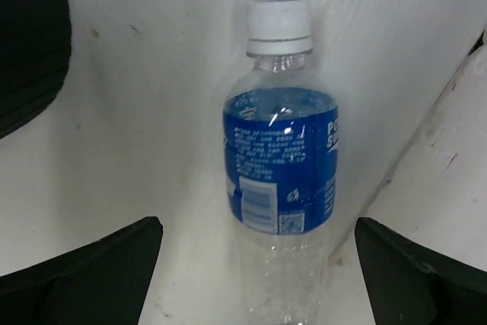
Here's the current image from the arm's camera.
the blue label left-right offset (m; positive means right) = 0.008
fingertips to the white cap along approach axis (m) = 0.077
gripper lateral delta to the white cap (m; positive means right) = 0.007
